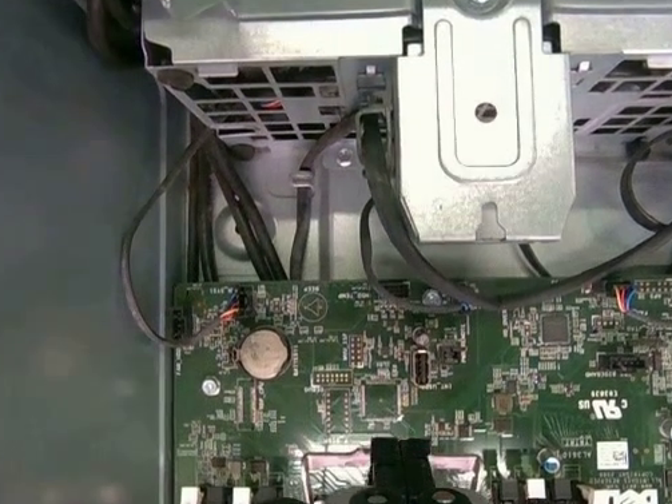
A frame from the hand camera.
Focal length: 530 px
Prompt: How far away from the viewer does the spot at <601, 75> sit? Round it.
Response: about 16 cm

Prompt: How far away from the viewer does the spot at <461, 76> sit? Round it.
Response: about 15 cm

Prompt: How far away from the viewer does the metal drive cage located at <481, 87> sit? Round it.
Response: about 15 cm

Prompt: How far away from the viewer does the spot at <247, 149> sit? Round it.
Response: about 24 cm

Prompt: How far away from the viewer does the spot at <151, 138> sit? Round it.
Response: about 22 cm

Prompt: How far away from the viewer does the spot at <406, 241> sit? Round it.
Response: about 16 cm

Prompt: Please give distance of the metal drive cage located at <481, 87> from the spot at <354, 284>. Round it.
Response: about 11 cm

